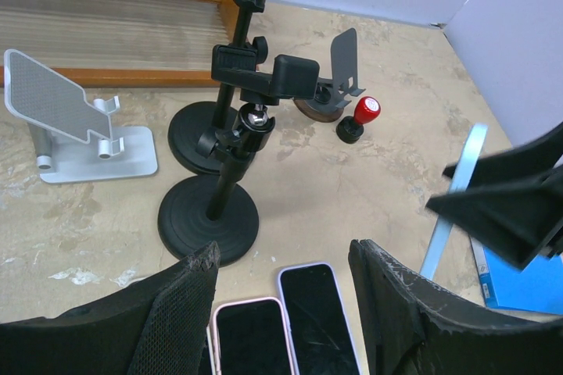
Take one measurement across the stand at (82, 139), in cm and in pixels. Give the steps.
Actual size ≈ 15.3 cm
Edge pixels: (5, 104), (153, 172)
Apparent size = sqrt((153 - 5)^2 + (172 - 104)^2) = 163 px
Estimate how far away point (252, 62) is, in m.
0.250
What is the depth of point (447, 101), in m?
0.718
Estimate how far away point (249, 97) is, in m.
0.224
